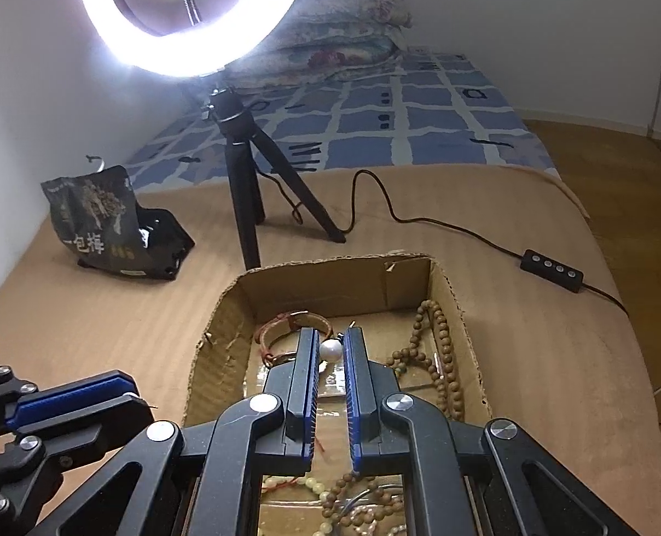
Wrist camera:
the box at pixel x=337, y=278 depth value: 27 centimetres
the spot at x=561, y=341 depth value: 24 centimetres
the spot at x=390, y=283 depth value: 27 centimetres
the spot at x=259, y=76 depth value: 93 centimetres
the spot at x=300, y=287 depth value: 27 centimetres
the spot at x=365, y=221 depth value: 39 centimetres
